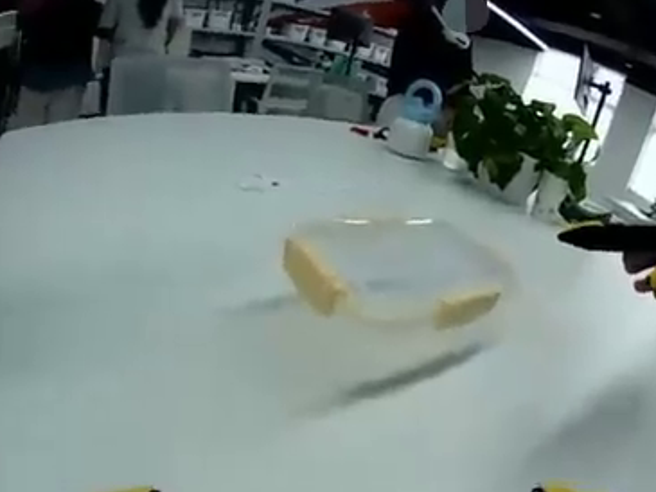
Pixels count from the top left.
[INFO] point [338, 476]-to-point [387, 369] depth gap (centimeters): 8
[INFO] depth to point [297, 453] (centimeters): 18
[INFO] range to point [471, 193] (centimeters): 81
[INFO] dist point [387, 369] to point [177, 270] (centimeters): 19
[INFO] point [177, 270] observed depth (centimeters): 31
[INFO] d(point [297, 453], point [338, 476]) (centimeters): 3
